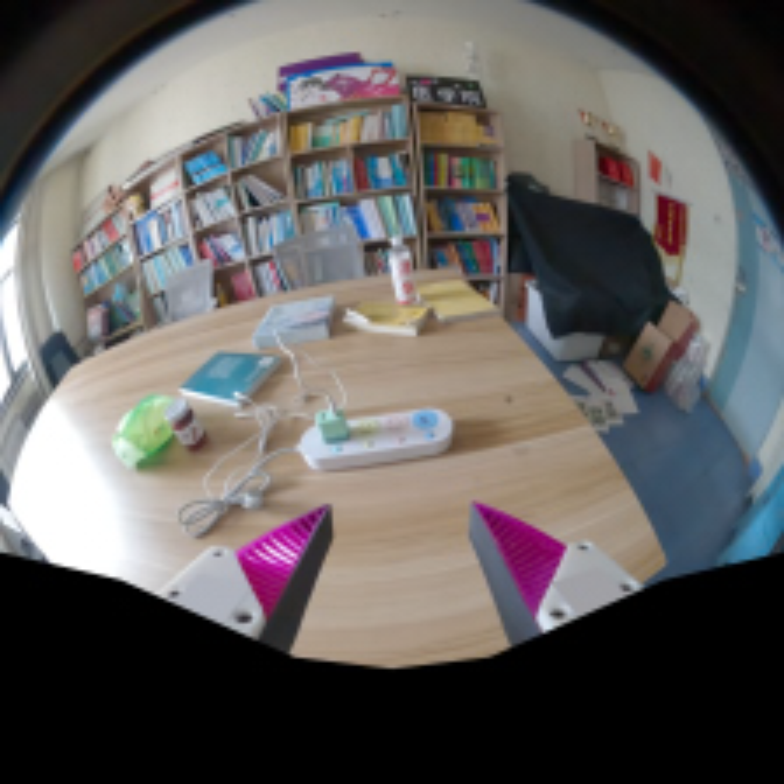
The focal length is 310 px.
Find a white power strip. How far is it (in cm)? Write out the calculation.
Position in the image: (379, 439)
Edge pixels: (299, 450), (452, 430)
Apparent span = √((452 − 299)² + (450 − 430)²) = 154 px
Actual span ≈ 22.7 cm
Distance from the camera = focal length × actual span ÷ apparent span = 310 × 22.7 ÷ 154 = 45.7 cm
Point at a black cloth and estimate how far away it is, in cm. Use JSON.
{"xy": [572, 253], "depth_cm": 160.5}
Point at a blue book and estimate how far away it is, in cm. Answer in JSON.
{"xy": [232, 376], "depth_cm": 64.1}
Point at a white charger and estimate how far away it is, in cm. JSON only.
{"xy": [337, 414], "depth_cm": 42.4}
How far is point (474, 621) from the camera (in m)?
0.247
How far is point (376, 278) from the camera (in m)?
1.139
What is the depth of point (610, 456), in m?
0.388
